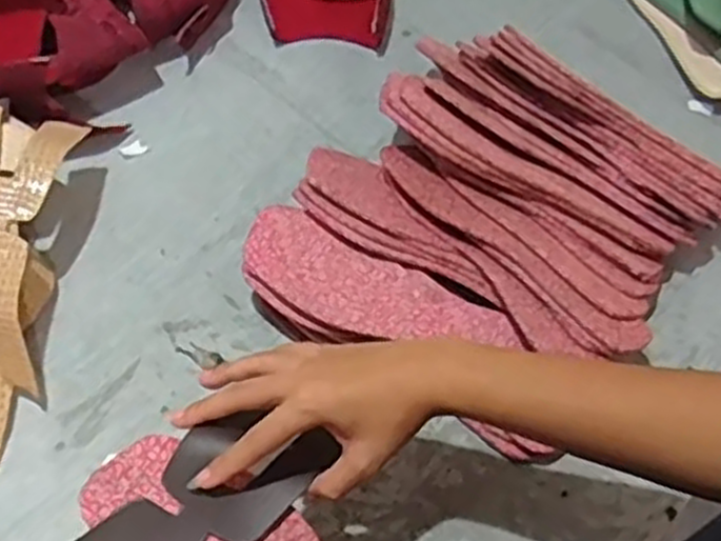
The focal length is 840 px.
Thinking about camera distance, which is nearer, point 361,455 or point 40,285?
point 361,455

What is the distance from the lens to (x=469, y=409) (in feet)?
1.500

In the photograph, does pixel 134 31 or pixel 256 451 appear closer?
pixel 256 451

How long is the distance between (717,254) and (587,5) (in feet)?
0.949

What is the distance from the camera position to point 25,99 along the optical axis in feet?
2.143

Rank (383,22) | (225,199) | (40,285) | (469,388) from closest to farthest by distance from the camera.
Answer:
(469,388), (40,285), (225,199), (383,22)

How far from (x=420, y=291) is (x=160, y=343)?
19.6cm

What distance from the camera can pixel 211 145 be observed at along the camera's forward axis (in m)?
0.717

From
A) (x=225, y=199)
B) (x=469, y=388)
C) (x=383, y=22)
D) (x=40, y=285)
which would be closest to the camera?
(x=469, y=388)

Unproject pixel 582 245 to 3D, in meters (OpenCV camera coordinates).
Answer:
(0.164, -0.017, 0.626)

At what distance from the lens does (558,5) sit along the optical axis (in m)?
0.819

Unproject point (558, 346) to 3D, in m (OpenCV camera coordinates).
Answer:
(0.133, 0.052, 0.565)

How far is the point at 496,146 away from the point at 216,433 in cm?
30.3

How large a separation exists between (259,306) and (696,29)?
458mm

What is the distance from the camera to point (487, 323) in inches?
23.36

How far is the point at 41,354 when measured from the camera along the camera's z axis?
2.007 feet

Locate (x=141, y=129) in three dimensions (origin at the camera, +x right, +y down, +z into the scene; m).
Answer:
(-0.187, -0.119, 0.723)

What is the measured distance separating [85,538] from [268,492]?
10.3 centimetres

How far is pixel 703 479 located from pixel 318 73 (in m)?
0.489

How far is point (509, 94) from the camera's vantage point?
2.190 ft

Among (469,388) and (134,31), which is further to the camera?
(134,31)

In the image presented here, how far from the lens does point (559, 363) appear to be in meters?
0.461

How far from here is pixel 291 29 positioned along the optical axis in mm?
783
